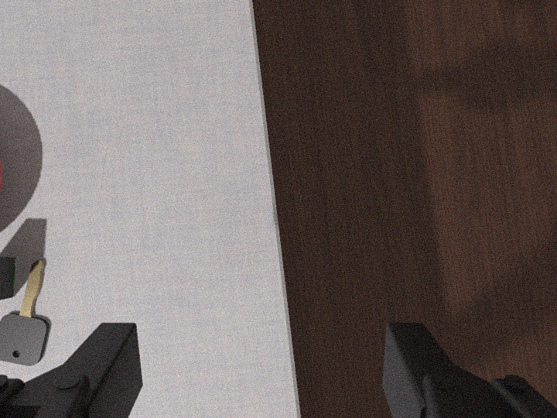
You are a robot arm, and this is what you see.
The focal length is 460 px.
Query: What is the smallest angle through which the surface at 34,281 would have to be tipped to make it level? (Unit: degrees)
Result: 1°.
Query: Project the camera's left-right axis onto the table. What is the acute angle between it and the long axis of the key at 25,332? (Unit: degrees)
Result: 79°.
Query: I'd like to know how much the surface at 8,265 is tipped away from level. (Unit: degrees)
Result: 90°.
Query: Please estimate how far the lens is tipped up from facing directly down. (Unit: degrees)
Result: 5°.
